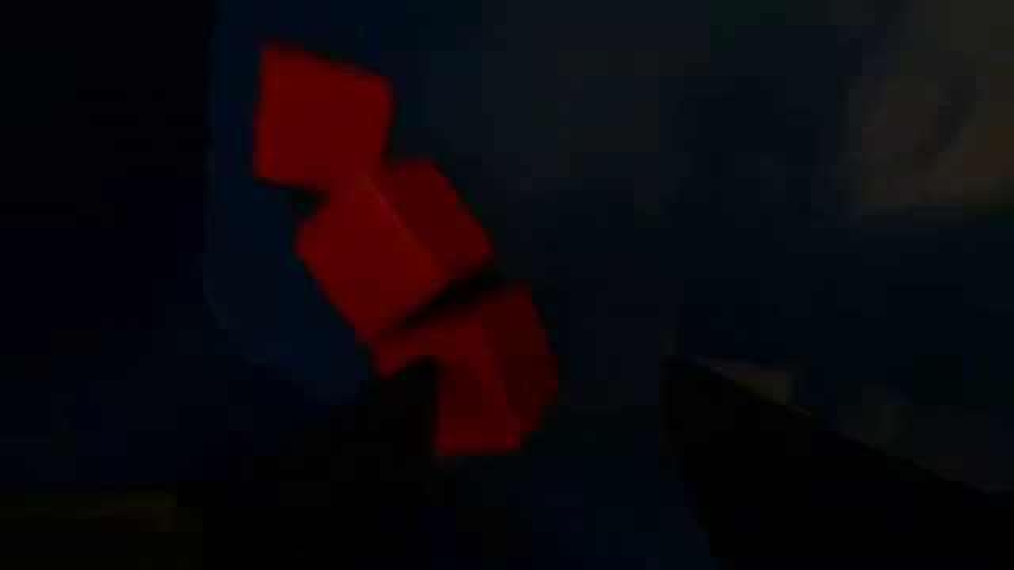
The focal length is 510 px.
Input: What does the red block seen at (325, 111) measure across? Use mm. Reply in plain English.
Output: Side to side, the width of the red block seen at (325, 111) is about 27 mm.
